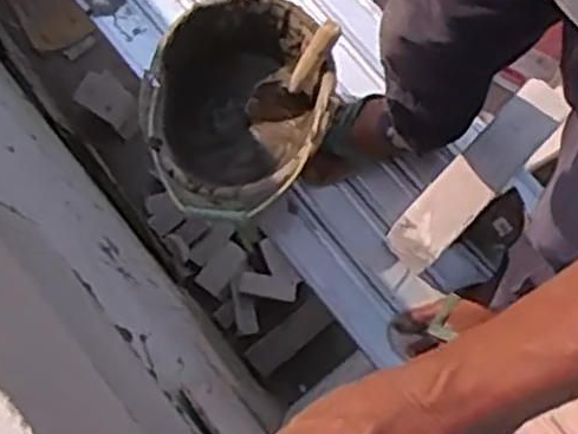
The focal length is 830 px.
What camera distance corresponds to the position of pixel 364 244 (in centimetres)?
126.9

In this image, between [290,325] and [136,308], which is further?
[290,325]

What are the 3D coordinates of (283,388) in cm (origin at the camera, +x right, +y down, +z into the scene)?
(-2.0, 56.8, 277.0)

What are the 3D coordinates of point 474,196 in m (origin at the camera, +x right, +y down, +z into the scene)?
(0.242, -0.026, 1.083)

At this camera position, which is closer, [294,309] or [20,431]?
[20,431]

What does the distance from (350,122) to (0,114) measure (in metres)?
0.734

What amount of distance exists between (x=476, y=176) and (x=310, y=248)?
295 mm

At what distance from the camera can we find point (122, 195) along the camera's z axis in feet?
9.299

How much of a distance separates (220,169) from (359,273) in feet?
0.871

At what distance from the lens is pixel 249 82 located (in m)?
1.256

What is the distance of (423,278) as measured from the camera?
4.074ft

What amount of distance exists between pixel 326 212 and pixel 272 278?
1538 mm

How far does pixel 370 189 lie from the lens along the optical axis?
4.193 feet

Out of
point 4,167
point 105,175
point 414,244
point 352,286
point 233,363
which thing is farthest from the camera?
point 105,175

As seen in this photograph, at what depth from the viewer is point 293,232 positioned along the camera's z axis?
1266mm

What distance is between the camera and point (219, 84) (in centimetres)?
123.5

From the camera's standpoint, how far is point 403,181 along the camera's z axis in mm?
1279

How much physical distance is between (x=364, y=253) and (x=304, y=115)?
9.09 inches

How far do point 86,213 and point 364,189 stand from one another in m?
0.753

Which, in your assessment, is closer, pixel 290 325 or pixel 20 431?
pixel 20 431

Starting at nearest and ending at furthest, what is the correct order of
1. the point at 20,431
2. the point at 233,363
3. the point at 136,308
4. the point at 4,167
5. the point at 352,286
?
1. the point at 20,431
2. the point at 352,286
3. the point at 4,167
4. the point at 136,308
5. the point at 233,363

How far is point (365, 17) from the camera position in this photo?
143.0 centimetres

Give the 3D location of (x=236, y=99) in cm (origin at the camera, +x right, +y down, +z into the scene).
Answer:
(-7.9, -17.8, 125.6)
